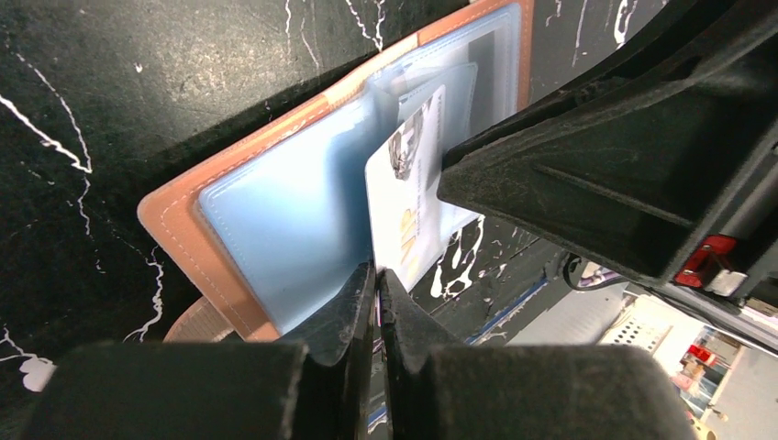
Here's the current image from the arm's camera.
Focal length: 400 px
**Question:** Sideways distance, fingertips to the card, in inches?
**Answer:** About 0.4 in right.

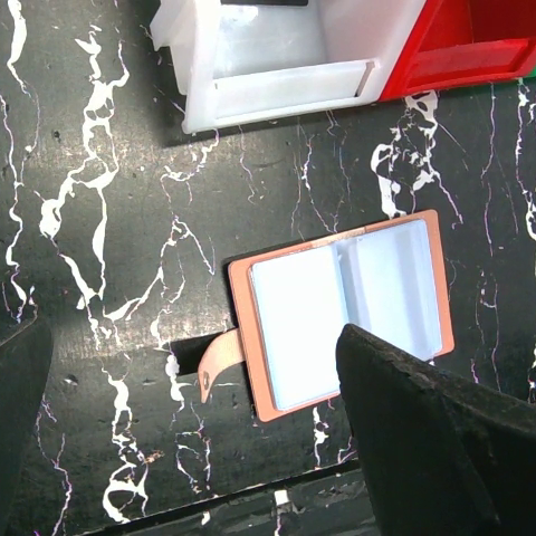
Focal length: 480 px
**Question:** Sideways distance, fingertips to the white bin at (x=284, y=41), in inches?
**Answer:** About 2.1 in right.

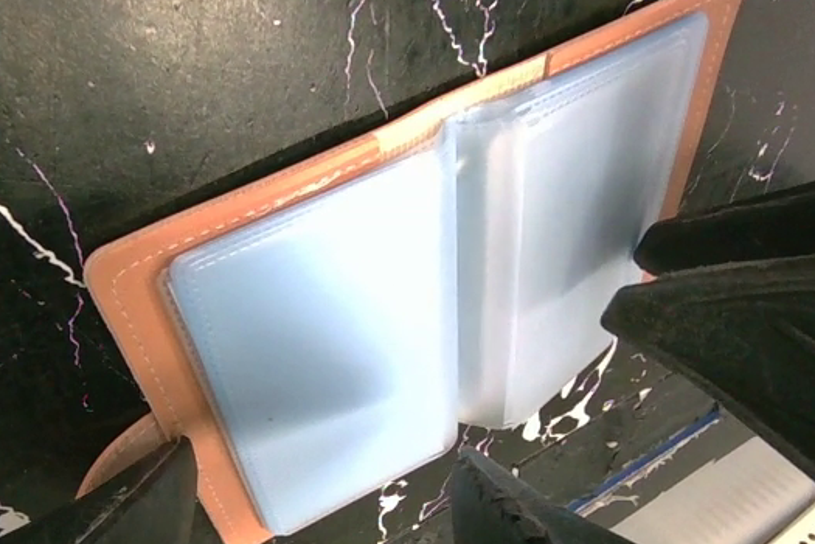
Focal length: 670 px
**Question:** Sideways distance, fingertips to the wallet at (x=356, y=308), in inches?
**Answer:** About 0.3 in right.

